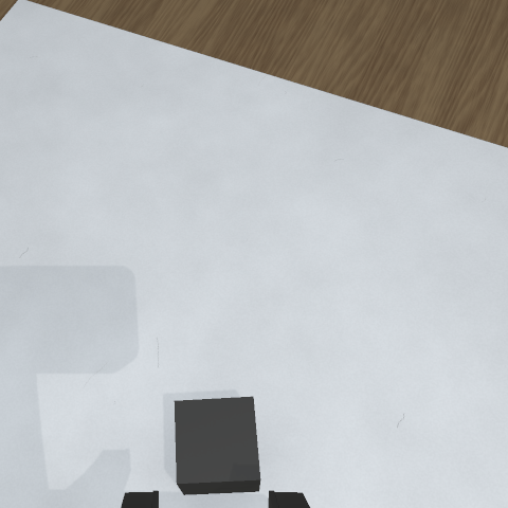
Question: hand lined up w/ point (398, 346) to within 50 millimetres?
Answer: No

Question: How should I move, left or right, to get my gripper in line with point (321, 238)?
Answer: Right

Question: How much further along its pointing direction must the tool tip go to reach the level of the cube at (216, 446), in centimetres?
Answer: Around 4.2 centimetres

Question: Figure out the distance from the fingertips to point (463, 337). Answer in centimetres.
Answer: Around 12.9 centimetres

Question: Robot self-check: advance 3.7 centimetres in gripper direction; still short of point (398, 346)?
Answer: Yes

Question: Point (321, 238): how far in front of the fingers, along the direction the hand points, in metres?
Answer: Around 0.115 metres

